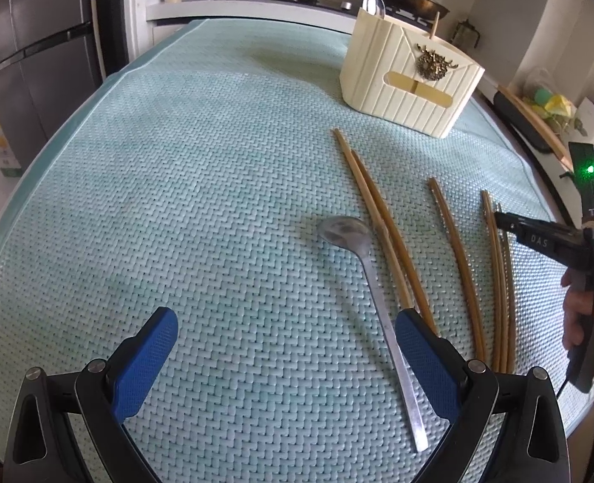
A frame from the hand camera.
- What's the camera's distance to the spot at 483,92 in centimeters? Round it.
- ~55 cm.
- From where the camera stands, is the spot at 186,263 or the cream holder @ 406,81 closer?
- The spot at 186,263.
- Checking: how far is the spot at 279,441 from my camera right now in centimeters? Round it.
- ~11 cm.
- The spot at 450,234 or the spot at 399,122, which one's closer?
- The spot at 450,234.
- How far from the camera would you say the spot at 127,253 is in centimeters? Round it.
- ~15 cm.
